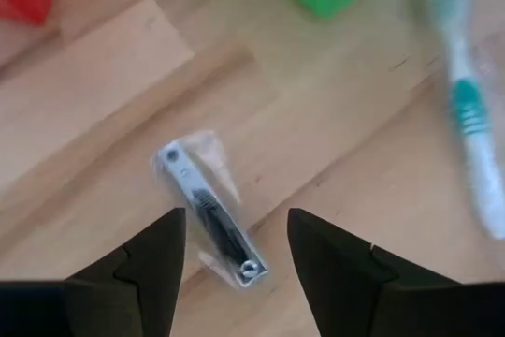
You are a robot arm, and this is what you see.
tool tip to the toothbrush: 196 millimeters
